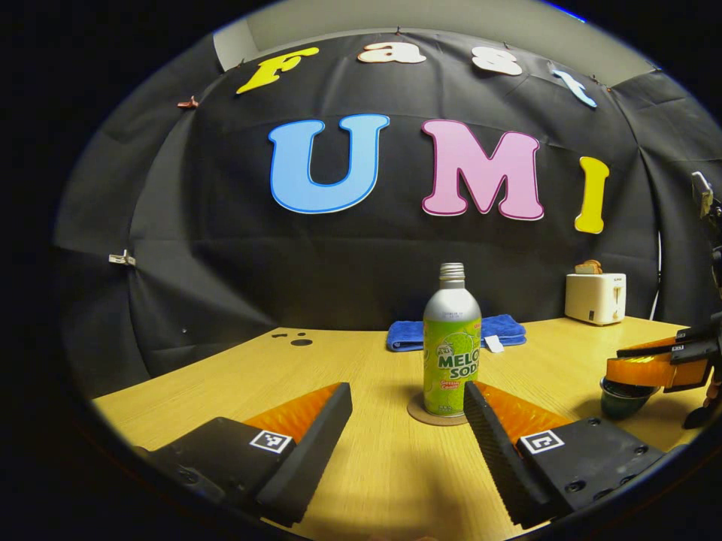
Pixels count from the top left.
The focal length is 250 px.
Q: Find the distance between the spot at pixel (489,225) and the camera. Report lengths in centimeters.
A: ~57.6cm
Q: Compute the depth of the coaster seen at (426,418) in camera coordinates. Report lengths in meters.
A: ~0.234m
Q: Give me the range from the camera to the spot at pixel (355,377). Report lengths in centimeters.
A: ~38.4cm
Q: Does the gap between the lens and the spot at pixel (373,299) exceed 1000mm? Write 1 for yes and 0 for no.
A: 0
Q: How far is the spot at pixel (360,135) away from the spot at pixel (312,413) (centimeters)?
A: ~68.8cm
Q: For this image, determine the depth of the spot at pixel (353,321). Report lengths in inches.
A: ~26.4in
